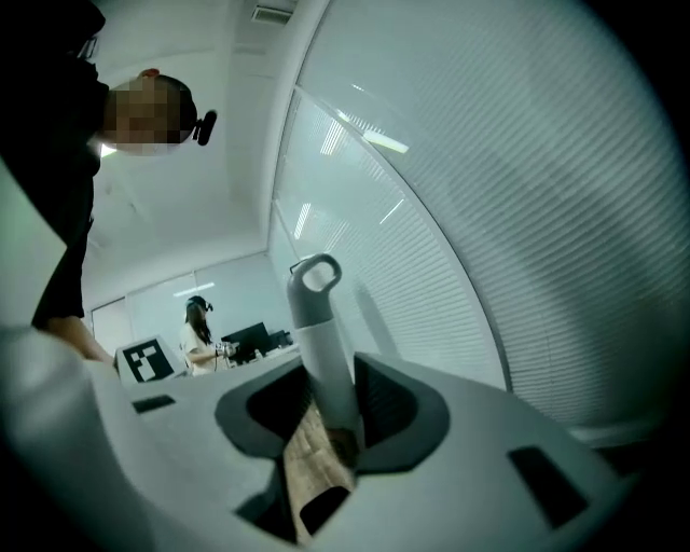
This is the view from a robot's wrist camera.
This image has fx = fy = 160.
[request] Which sits in front relative to the camera, pixel 358,287 or pixel 284,323? Answer in a sentence.
[reply] Between pixel 284,323 and pixel 358,287, the nearer to the camera turns out to be pixel 358,287.
[request] Of the two, pixel 258,137 and pixel 357,270, which is closest to the camera? Answer in a sentence.
[reply] Of pixel 258,137 and pixel 357,270, the lower depth value goes to pixel 357,270.
[request] Can you tell how far pixel 239,138 is from the camera? Answer in a sentence.
[reply] In this image, the depth of pixel 239,138 is roughly 5.4 feet.
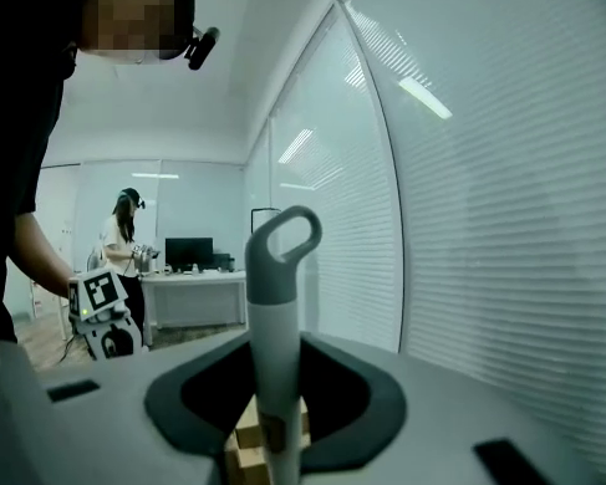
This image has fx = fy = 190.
[request] Which sits in front relative to the camera, pixel 392,311 or pixel 334,210? Answer in a sentence.
[reply] Between pixel 334,210 and pixel 392,311, the nearer to the camera turns out to be pixel 392,311.
[request] Of the two, pixel 320,121 and pixel 163,152, which is closest to the camera? Answer in a sentence.
[reply] Of pixel 320,121 and pixel 163,152, the lower depth value goes to pixel 320,121.
[request] Can you tell how far pixel 289,88 is from the camera? Answer in a sentence.
[reply] In this image, the depth of pixel 289,88 is roughly 3.8 feet.
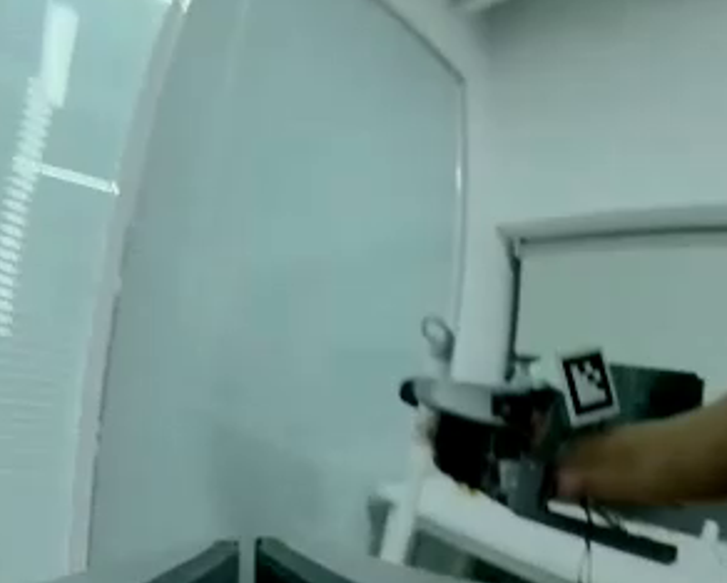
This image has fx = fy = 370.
[request] Which sits in front relative to the camera, pixel 197,218 or pixel 469,305? Answer in a sentence.
[reply] Between pixel 469,305 and pixel 197,218, the nearer to the camera turns out to be pixel 197,218.
[request] Of the two, pixel 237,449 and pixel 295,419, which is closest to the camera? Answer in a sentence.
[reply] Of pixel 237,449 and pixel 295,419, the lower depth value goes to pixel 237,449.
[request] Can you tell how far pixel 596,287 is from the camera? Answer in a sentence.
[reply] In this image, the depth of pixel 596,287 is roughly 4.9 feet.
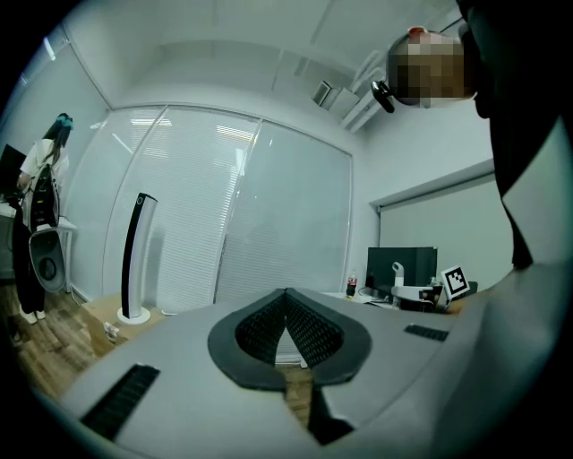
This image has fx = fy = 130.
[request] Which sits in front relative to the camera, pixel 226,262 or pixel 344,292? Answer in a sentence.
[reply] Between pixel 344,292 and pixel 226,262, the nearer to the camera turns out to be pixel 226,262.
[request] Of the two, pixel 178,239 and pixel 326,166, which is closest to the camera? Answer in a sentence.
[reply] Of pixel 178,239 and pixel 326,166, the lower depth value goes to pixel 178,239.
[request] Can you tell how far pixel 214,214 is from the camera? Answer in a sentence.
[reply] In this image, the depth of pixel 214,214 is roughly 3.2 feet.
